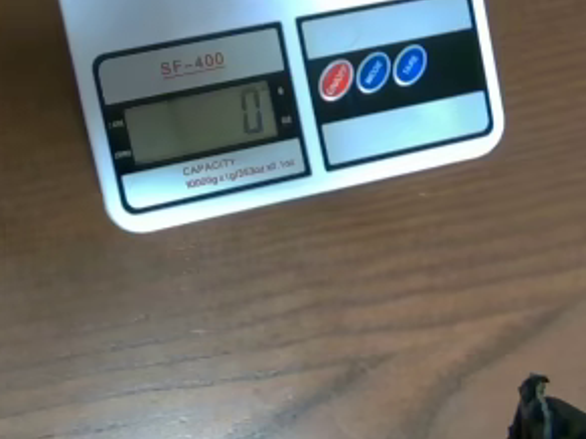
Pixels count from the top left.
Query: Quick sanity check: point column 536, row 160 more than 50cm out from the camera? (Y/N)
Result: N
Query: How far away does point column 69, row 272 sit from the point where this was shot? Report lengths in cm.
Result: 22.7cm, roughly.
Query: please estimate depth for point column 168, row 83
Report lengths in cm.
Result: Maybe 21.9cm.
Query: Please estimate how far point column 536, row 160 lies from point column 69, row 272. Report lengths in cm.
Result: Straight line: 18.7cm.
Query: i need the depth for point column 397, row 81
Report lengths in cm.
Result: 24.2cm.
